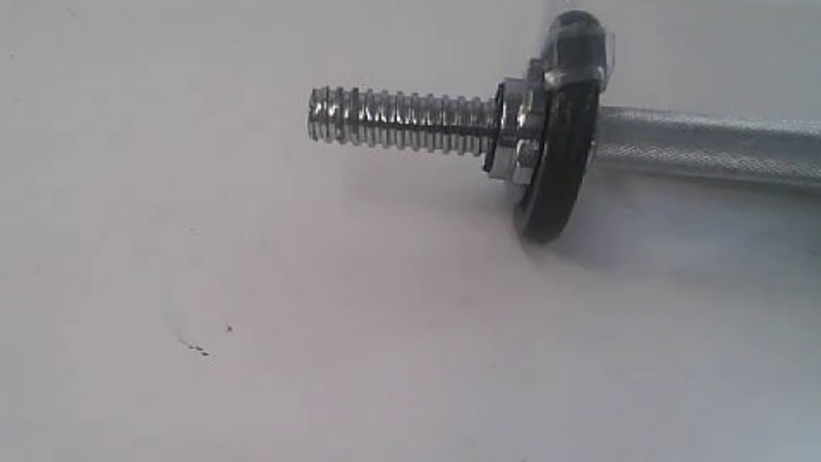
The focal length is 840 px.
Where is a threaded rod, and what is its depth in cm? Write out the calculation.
Pixel: (351, 117)
Endpoints: (310, 113), (495, 128)
Apparent span = √((495 - 310)² + (128 - 113)²) = 186 px
True span ≈ 7.8 cm
Depth = focal length × true span / apparent span = 840 × 7.8 / 186 = 35.2 cm
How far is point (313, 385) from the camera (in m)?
0.308
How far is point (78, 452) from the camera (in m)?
0.287
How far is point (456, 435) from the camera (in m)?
0.292
